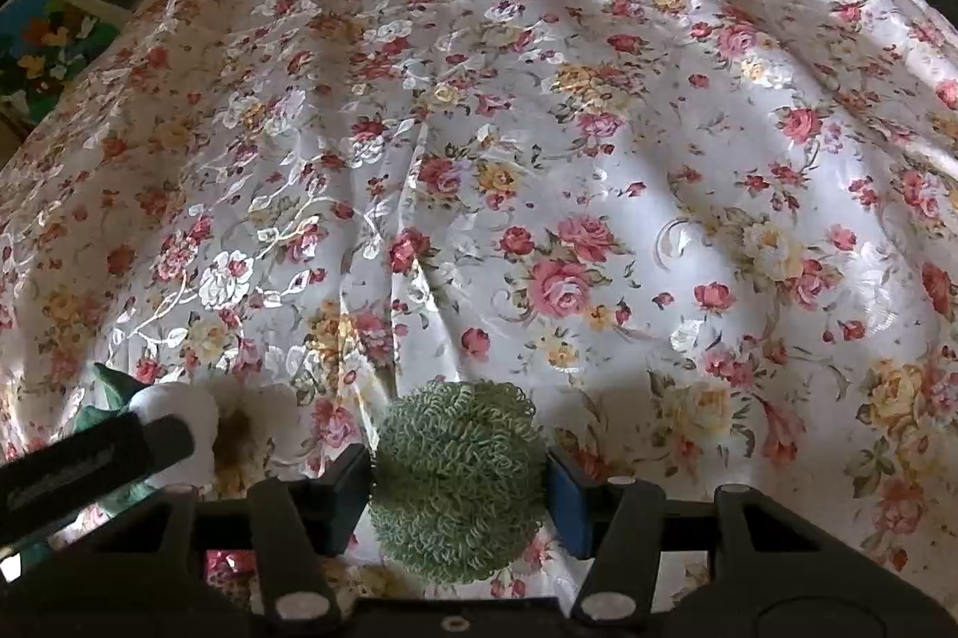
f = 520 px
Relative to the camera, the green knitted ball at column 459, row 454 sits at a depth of 12 cm.
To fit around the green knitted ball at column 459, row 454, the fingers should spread 4 cm.
